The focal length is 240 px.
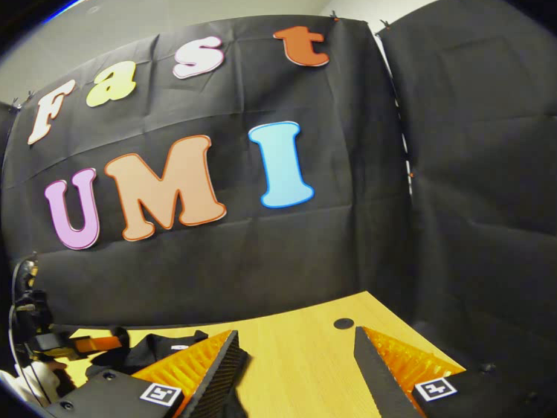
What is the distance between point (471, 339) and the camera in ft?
1.875

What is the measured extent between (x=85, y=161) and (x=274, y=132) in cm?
65.8

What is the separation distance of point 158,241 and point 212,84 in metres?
0.580

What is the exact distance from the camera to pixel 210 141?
2.247ft

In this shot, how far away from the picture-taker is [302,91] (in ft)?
2.299

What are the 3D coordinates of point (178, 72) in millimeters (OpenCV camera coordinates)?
(-331, -539, 658)

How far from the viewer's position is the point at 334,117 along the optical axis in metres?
0.711

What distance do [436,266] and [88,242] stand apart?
1.247 metres

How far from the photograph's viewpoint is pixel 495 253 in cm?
51.5

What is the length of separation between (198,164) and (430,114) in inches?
29.49

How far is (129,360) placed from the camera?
427 mm

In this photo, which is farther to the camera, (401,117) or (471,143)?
(401,117)

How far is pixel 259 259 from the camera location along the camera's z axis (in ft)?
2.335

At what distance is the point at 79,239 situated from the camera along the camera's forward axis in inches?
25.47

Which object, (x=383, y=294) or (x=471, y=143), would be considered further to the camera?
(x=383, y=294)

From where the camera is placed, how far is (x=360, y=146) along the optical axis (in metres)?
0.723

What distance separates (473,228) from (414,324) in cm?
54.0

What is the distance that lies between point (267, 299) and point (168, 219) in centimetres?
41.3

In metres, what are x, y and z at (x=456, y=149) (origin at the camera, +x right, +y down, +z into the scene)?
(0.534, -0.235, 0.587)

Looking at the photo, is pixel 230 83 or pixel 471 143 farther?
pixel 230 83

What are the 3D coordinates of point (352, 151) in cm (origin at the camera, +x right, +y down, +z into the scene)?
(22.3, -20.8, 71.7)
